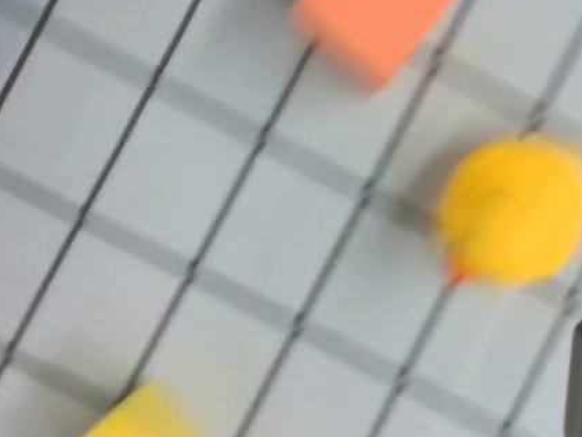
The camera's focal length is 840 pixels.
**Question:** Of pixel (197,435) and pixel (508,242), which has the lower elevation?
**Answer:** Pixel (197,435).

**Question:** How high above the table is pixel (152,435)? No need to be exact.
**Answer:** Around 36 millimeters.

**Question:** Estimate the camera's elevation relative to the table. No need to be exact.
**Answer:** Around 292 millimeters.

